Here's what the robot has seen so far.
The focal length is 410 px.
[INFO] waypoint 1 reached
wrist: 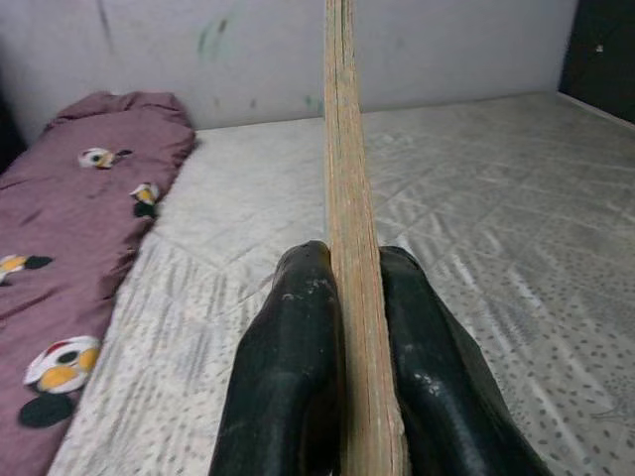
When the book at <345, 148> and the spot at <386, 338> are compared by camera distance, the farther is the book at <345, 148>.
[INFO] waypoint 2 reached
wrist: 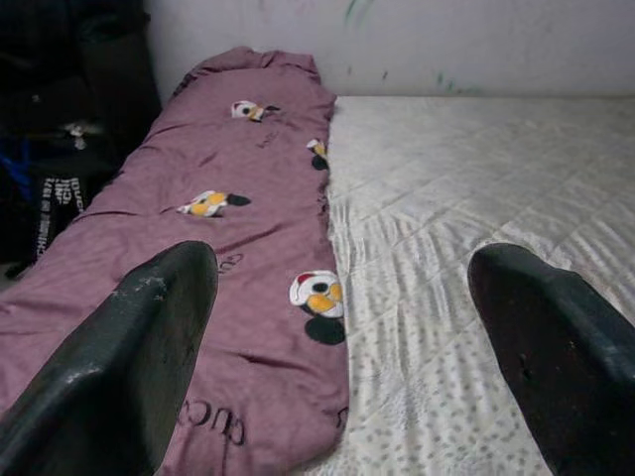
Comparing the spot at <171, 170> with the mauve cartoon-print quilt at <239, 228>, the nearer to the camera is the mauve cartoon-print quilt at <239, 228>.
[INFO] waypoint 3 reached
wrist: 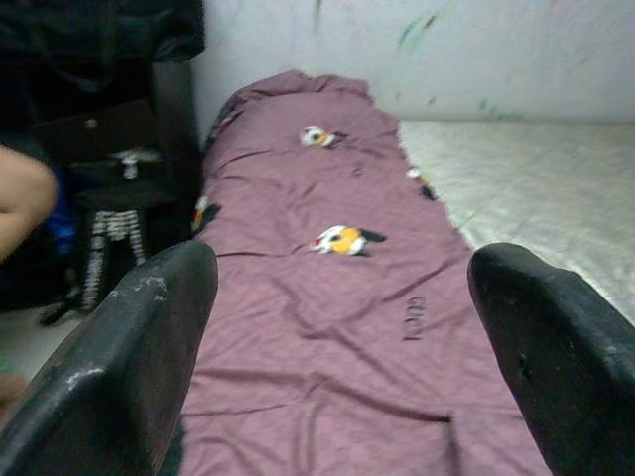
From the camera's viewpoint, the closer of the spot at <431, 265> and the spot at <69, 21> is the spot at <431, 265>.
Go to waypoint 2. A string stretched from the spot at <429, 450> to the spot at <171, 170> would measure 73.8 centimetres.
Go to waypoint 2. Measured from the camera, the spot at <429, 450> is 41.0 centimetres away.
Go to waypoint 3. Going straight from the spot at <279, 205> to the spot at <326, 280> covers 25.4 centimetres.
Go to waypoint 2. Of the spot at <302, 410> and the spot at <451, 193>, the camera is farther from the spot at <451, 193>.
